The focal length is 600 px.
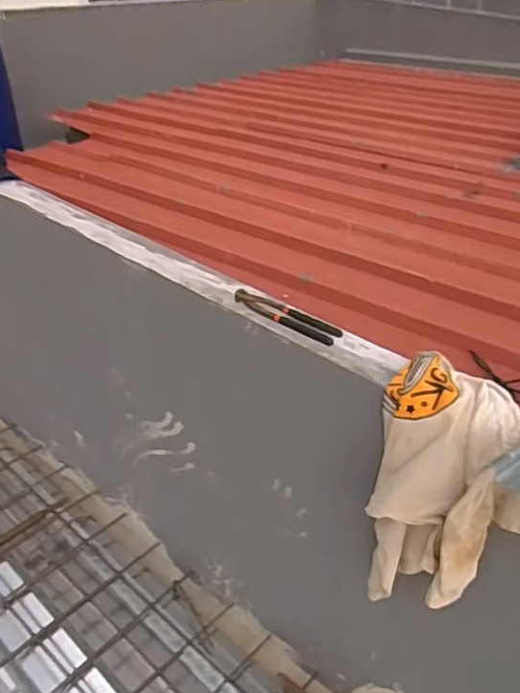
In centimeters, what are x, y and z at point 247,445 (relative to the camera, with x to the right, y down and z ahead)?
(-3.2, 25.8, 154.2)

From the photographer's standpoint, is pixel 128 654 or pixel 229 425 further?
pixel 128 654

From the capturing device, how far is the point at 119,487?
1982 millimetres

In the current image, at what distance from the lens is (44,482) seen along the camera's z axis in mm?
2237

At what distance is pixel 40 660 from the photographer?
1697mm

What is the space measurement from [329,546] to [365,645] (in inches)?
9.80

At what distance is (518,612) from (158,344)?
1.060m

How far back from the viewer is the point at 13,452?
239.3 centimetres

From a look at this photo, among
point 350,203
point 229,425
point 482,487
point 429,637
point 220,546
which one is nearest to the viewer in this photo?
point 482,487

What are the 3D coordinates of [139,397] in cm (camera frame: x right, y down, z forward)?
(-32.4, 14.0, 164.6)

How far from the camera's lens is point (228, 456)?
158.0 centimetres

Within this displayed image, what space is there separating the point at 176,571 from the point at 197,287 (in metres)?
1.073

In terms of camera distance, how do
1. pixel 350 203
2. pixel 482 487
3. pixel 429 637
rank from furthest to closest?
pixel 350 203
pixel 429 637
pixel 482 487

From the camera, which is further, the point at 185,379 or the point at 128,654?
the point at 128,654

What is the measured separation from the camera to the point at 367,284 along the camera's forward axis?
6.459 feet

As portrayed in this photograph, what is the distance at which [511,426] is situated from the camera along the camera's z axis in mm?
869

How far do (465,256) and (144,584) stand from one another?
1573 millimetres

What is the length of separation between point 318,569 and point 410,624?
0.261 metres

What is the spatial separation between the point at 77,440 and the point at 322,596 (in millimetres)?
993

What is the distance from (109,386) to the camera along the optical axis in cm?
170.5

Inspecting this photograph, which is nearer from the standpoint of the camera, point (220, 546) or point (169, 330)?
point (169, 330)

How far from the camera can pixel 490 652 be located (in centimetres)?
129.9

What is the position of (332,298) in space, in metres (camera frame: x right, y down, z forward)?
(0.239, -0.155, 1.942)
